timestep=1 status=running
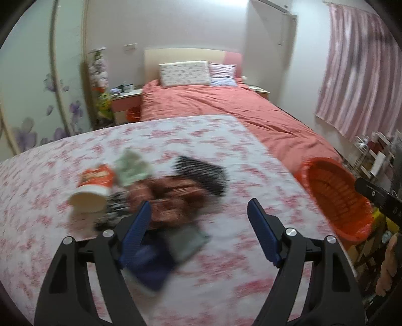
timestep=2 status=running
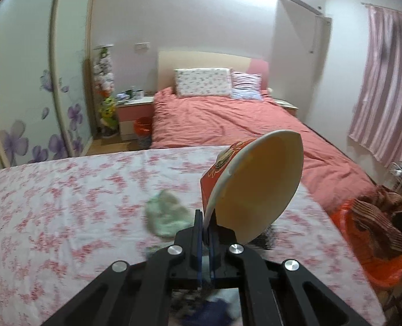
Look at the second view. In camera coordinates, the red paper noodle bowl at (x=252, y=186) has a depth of 0.5 feet.
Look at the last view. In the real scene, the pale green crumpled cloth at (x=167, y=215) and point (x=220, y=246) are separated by 0.7 feet, point to point.
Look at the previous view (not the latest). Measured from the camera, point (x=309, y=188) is 0.9 feet away.
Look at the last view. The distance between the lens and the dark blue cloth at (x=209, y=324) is 0.4 feet.
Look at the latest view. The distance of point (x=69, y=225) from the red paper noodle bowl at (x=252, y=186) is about 1.0 feet.
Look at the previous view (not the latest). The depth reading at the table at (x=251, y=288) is 0.4 feet.
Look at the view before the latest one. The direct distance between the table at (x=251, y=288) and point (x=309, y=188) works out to 0.8 feet.
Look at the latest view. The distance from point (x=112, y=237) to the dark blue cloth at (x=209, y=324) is 0.6 feet.
